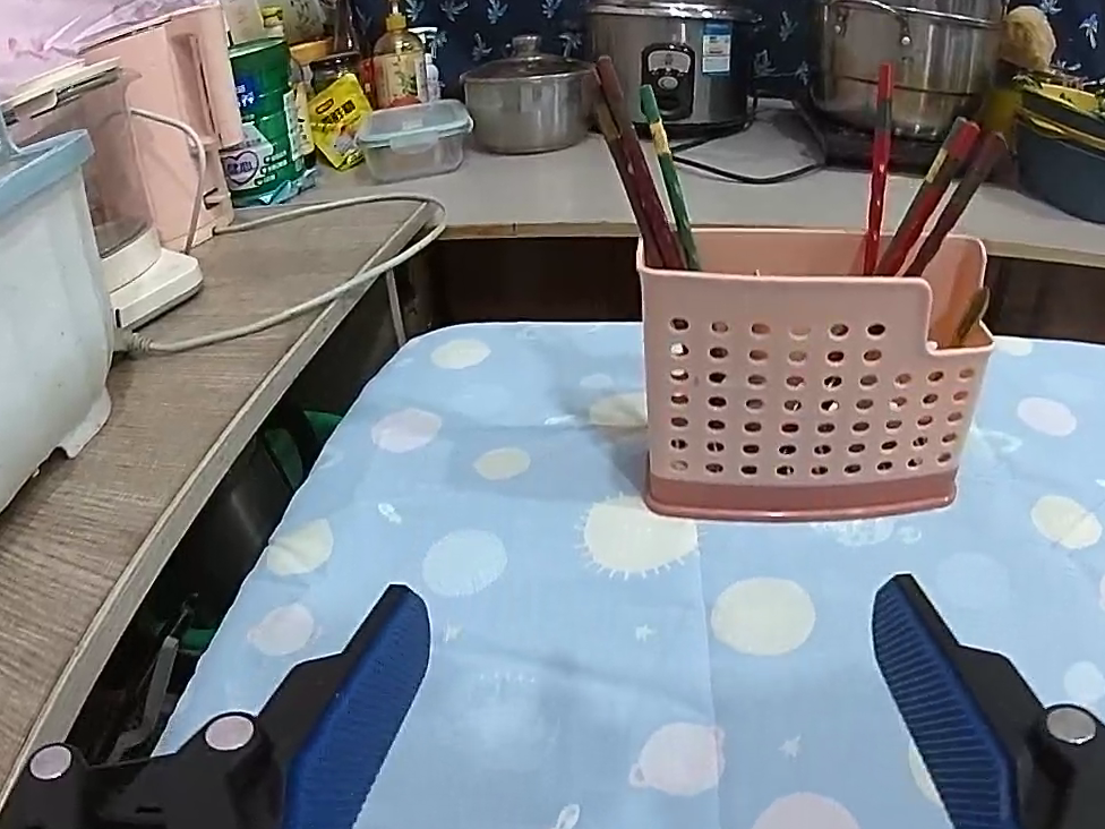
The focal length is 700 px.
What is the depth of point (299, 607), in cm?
32.8
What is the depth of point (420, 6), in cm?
109.2
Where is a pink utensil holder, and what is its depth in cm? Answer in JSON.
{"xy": [798, 391], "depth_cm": 34.0}
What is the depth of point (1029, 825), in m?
0.057
